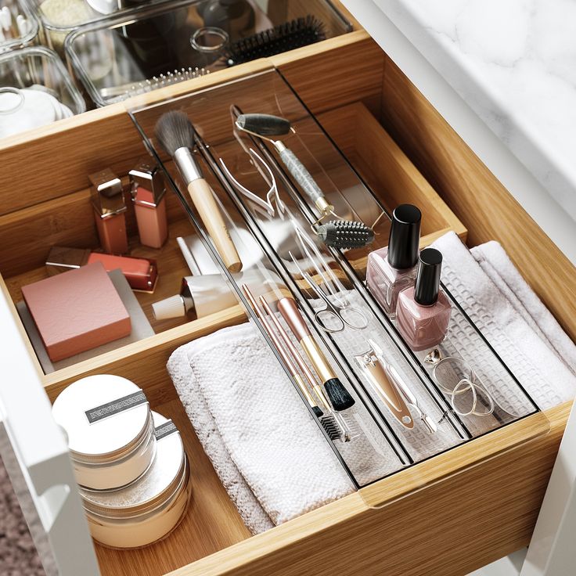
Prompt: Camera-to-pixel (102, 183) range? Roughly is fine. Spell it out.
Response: one thousand twenty-six millimetres

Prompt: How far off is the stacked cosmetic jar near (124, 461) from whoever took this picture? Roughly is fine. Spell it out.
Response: eight hundred fifty-three millimetres

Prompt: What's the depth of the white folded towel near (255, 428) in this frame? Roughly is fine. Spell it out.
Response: nine hundred seventeen millimetres

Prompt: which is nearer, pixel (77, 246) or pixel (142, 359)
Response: pixel (142, 359)

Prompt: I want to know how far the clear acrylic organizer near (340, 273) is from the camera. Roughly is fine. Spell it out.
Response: nine hundred thirty-two millimetres

